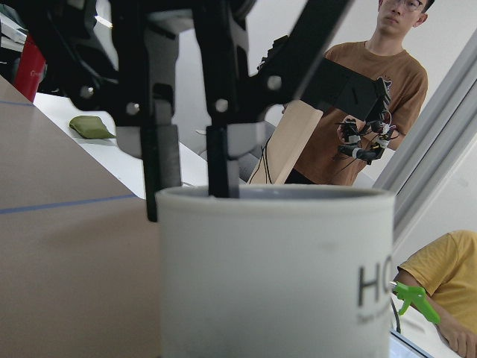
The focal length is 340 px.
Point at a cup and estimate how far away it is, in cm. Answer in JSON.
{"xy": [277, 271], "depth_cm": 11.2}
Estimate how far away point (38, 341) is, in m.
0.339
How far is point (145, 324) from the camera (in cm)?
41.8
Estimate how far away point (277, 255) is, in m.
0.112
